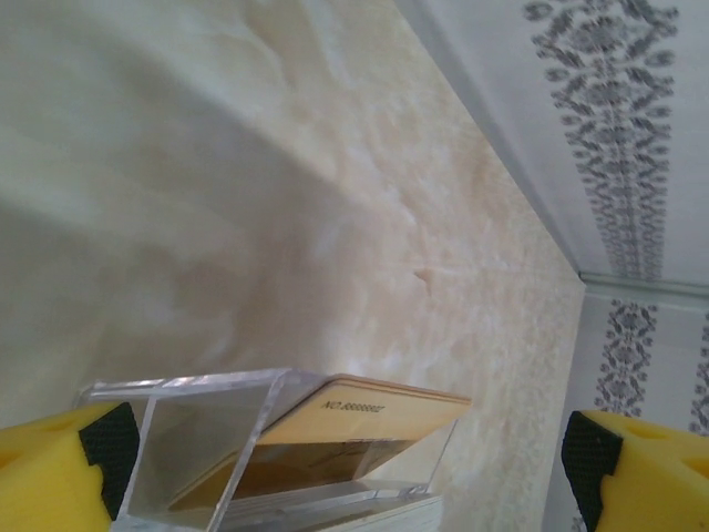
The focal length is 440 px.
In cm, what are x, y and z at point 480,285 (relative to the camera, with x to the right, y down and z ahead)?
(10.3, 1.2, 33.8)

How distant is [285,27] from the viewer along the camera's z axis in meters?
0.154

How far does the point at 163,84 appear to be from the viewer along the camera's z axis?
0.122 m

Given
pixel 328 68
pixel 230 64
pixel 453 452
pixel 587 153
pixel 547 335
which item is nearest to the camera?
pixel 230 64

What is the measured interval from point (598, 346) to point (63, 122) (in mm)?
866

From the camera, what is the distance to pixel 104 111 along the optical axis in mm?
111

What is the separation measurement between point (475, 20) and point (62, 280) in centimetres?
24.8

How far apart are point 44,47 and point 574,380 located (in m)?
0.871

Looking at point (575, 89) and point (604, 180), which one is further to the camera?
point (604, 180)

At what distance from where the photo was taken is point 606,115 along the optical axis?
0.315 m

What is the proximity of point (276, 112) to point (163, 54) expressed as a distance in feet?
0.144

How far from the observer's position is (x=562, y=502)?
735mm

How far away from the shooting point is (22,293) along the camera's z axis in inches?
4.00

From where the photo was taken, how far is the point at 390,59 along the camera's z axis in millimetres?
207

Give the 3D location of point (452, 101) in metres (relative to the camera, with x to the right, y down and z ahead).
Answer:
(0.064, -0.102, 0.264)

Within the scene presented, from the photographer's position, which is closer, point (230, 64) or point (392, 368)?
point (230, 64)

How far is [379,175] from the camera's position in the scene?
0.212 meters
